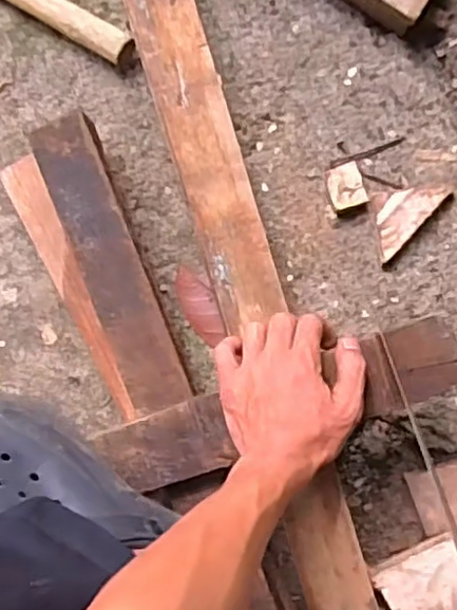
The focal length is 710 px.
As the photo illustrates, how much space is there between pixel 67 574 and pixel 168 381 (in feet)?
0.680

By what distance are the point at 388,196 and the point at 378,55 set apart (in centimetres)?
13.3

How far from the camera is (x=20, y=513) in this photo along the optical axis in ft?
1.663

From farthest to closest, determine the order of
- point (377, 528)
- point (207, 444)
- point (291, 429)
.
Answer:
point (377, 528) > point (207, 444) > point (291, 429)

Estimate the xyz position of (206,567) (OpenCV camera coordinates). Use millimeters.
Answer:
(-11, 136, 354)

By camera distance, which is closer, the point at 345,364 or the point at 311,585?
the point at 345,364

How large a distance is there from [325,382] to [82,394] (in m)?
0.287

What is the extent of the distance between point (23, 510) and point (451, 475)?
37.4 cm

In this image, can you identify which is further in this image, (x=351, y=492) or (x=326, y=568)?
(x=351, y=492)

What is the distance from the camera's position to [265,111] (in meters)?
0.698

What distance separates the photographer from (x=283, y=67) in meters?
0.697

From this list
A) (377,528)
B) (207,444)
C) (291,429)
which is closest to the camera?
(291,429)

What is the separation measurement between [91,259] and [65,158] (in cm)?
9.1

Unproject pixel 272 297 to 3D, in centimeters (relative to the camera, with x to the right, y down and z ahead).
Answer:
(3.8, -0.5, 60.9)

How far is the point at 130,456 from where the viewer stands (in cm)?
58.8

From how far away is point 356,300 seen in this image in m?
0.672

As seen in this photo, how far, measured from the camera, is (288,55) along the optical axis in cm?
69.7

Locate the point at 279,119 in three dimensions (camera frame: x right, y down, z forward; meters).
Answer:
(0.048, -0.172, 0.694)

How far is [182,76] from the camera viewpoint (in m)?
0.626

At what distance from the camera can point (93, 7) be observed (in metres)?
0.725

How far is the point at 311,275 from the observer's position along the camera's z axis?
0.681 metres

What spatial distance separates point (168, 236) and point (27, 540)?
330 millimetres

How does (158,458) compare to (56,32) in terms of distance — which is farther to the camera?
(56,32)
